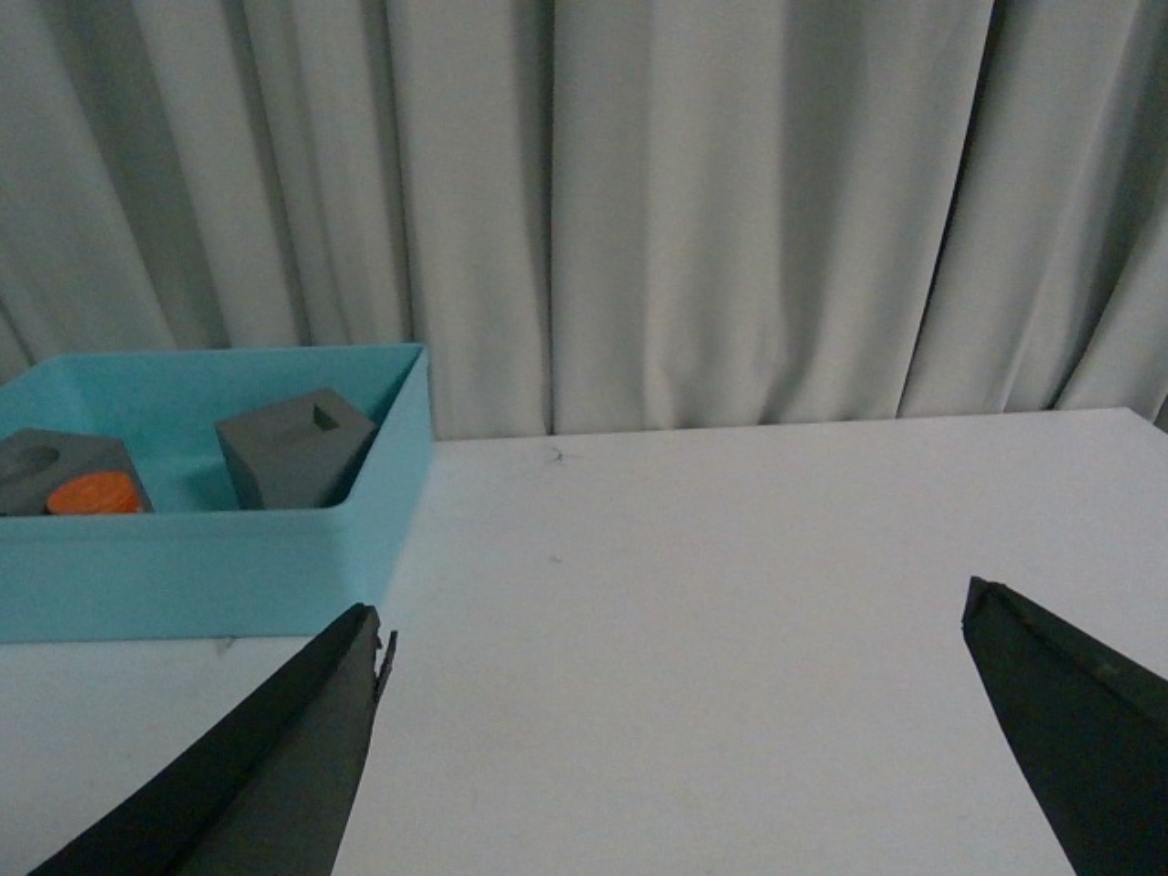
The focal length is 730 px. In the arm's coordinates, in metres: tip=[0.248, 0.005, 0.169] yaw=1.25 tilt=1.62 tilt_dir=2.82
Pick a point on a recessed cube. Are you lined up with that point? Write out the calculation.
Recessed cube: pixel (294, 451)
Going straight down, the gripper lands: below the picture
Offset right in the picture ~ -0.211 m
Offset up in the picture ~ 0.352 m
Picture right, in the arm's axes = (cos(yaw), sin(yaw)) = (cos(1.25), sin(1.25)) = (0.315, 0.949)
Picture up, in the arm's axes = (-sin(yaw), cos(yaw)) = (-0.949, 0.315)
Move = offset right * picture right + offset up * picture up = -0.211 * (0.315, 0.949) + 0.352 * (-0.949, 0.315) = (-0.401, -0.089) m
Target = tip + move = (0.248, 0.005) + (-0.401, -0.089) = (-0.153, -0.084) m
Distance to move = sqrt((-0.401)**2 + (-0.089)**2) = 0.411 m
Lined up (within 0.02 m)? 0.411 >= 0.02, so no
